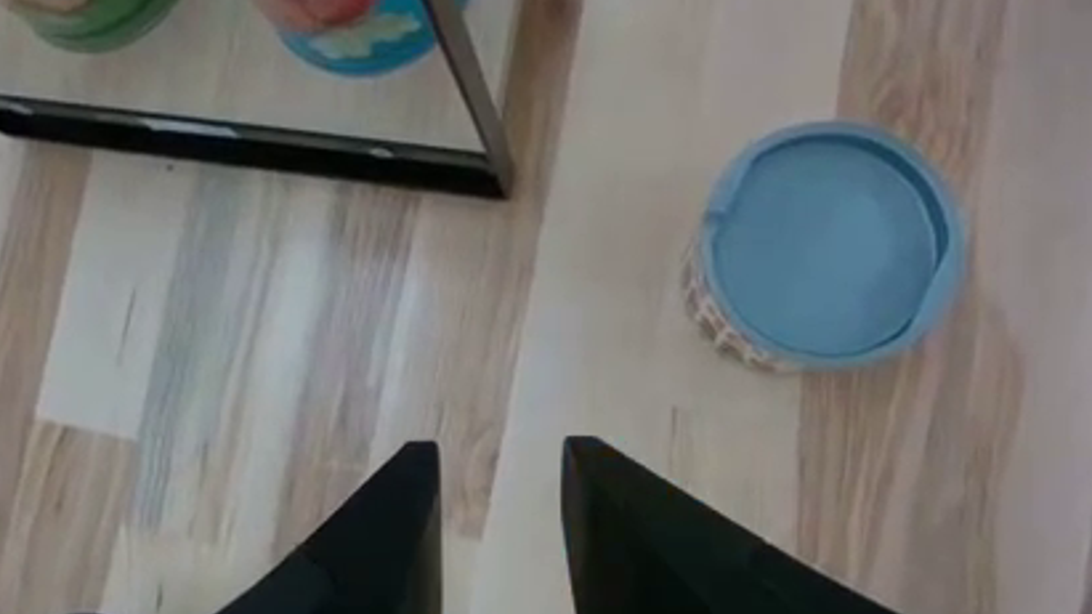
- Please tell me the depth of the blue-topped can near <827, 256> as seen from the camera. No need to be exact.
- Its depth is about 23 centimeters.
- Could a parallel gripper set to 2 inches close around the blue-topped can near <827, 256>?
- No.
